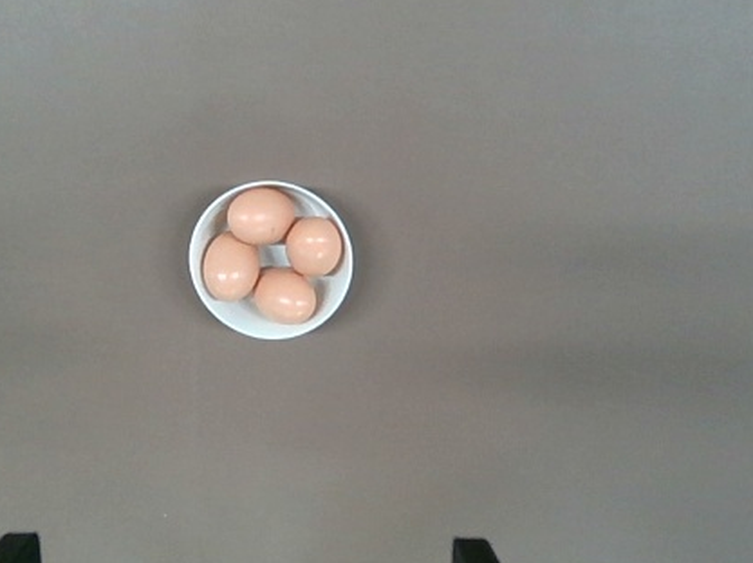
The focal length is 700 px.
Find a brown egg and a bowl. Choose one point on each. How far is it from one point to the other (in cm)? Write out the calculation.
Brown egg: at (232, 260), depth: about 51.3 cm
Bowl: at (241, 314), depth: about 53.5 cm
Gap in the image plane: about 4.0 cm
Depth gap = 53.5 - 51.3 = 2.2 cm
Straight-line distance = sqrt(gap in the image plane^2 + depth gap^2) = sqrt(4.0^2 + 2.2^2) = 4.6 cm
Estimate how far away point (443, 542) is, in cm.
63.4
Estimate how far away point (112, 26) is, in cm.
51.0
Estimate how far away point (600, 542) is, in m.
0.624
